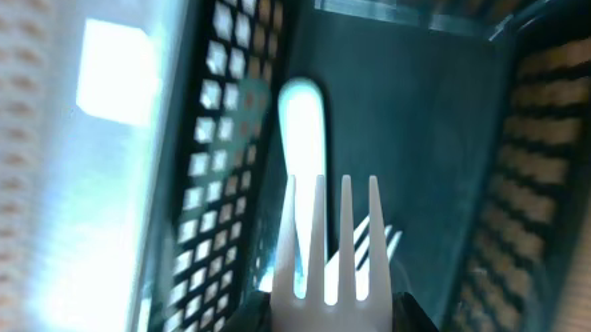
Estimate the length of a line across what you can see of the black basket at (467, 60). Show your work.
True span: about 12.2 cm
Edge pixels: (167, 136), (585, 205)
Span in the image = sqrt((585 - 167)^2 + (205 - 136)^2) = 424 px
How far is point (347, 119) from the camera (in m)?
0.206
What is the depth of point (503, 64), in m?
0.192
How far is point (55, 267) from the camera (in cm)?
24.4
